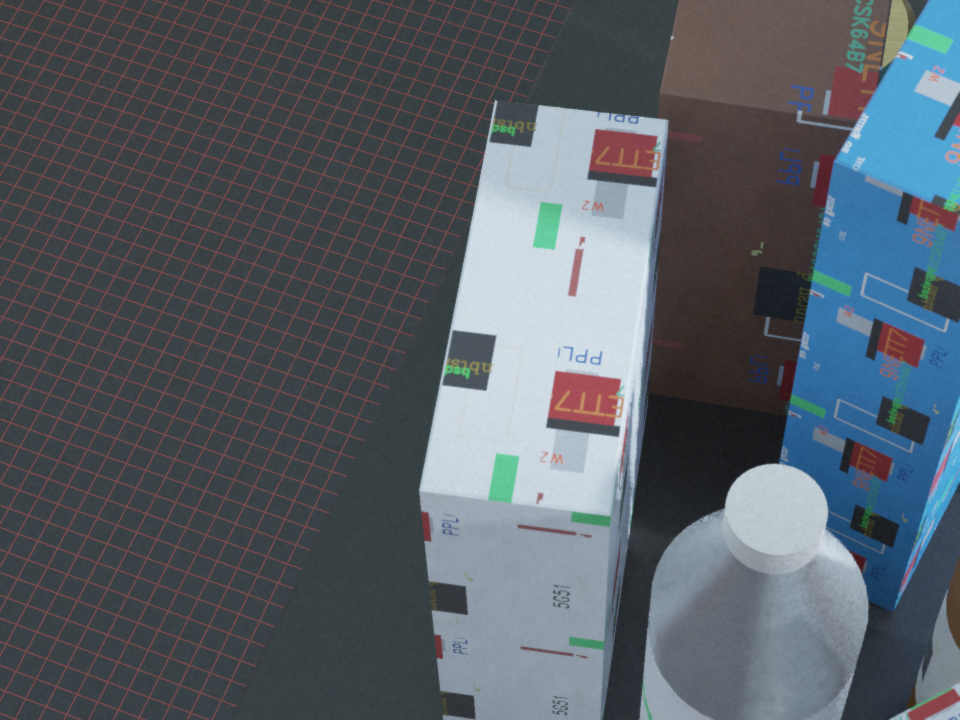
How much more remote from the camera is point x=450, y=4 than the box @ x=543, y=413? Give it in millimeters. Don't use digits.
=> One thousand three hundred sixty-three millimetres
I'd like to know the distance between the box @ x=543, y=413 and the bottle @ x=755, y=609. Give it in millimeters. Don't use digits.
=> Eighty-nine millimetres
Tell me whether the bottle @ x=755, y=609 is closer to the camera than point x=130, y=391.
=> Yes
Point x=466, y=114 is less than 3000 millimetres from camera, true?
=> Yes
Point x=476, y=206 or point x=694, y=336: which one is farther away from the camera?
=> Point x=694, y=336
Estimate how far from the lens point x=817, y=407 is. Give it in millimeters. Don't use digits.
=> Eight hundred eight millimetres
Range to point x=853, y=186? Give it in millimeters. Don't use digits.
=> Six hundred ninety-five millimetres
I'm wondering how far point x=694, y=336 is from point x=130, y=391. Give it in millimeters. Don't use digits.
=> One thousand fifty-two millimetres
